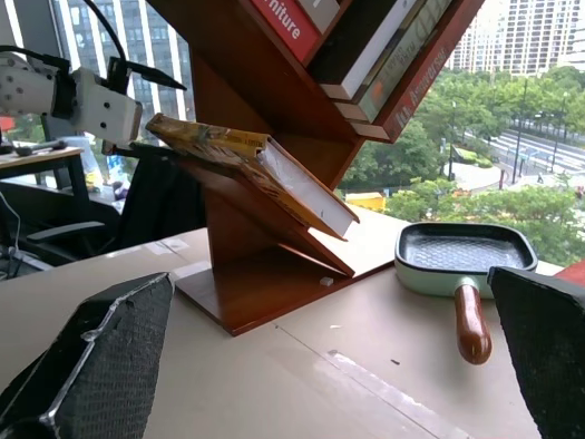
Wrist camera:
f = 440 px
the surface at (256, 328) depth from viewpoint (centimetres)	47
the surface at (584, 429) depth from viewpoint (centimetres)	7
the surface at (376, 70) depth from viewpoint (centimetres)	48
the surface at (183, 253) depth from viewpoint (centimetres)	67
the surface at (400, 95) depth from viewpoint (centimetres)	50
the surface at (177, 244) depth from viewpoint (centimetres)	71
